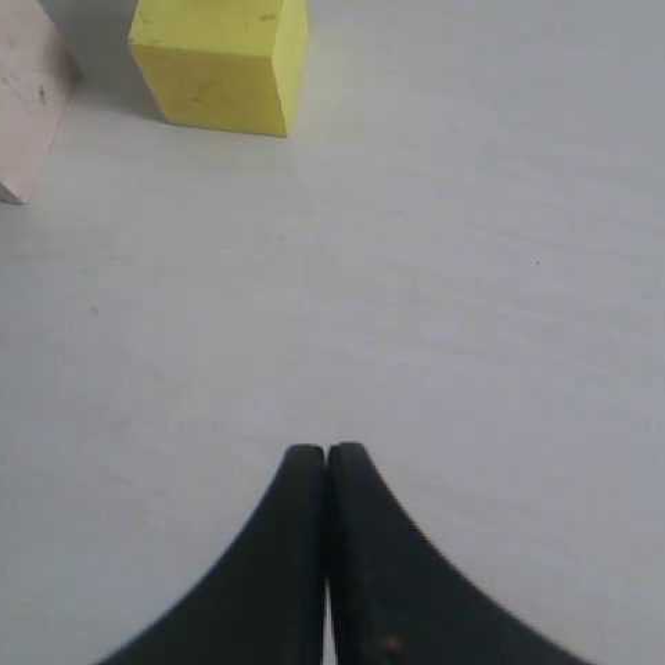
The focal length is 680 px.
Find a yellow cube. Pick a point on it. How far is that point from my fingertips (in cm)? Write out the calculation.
Where the fingertips would meet: pixel (326, 498), depth ≈ 12.0 cm
Yellow cube: pixel (219, 61), depth ≈ 28.0 cm
Forward = object depth - fingertip depth = 28.0 - 12.0 = 16.0 cm
Right of the fingertips ≈ -4.2 cm
Down from the fingertips ≈ -13.3 cm
Distance = √(forward² + right² + down²) = √(16.0² + (-4.2)² + (-13.3)²) = 21.2 cm
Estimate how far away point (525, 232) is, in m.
0.30
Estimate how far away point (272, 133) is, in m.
0.33
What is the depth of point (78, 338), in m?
0.31
